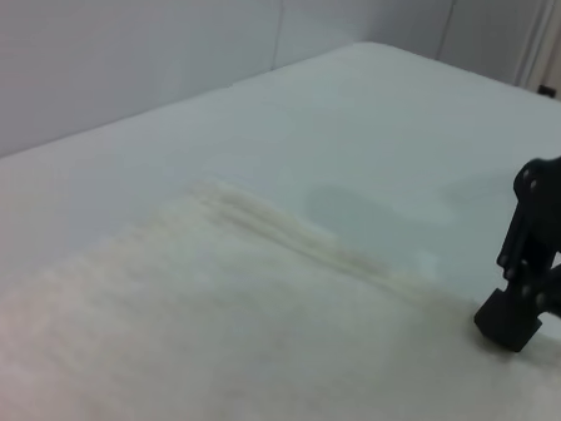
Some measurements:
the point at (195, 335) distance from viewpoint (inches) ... 12.2
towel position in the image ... (221, 365)
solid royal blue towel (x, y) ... Not in frame
